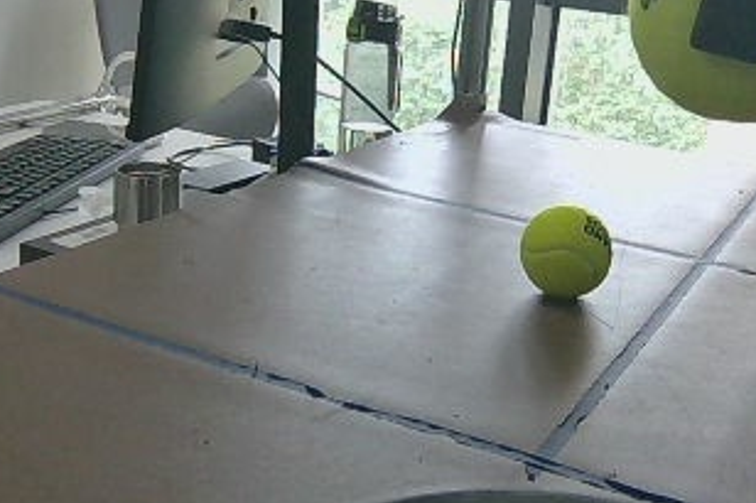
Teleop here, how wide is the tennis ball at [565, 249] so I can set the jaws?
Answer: Looks like 6.2cm.
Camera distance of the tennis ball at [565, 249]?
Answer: Roughly 80.3cm.
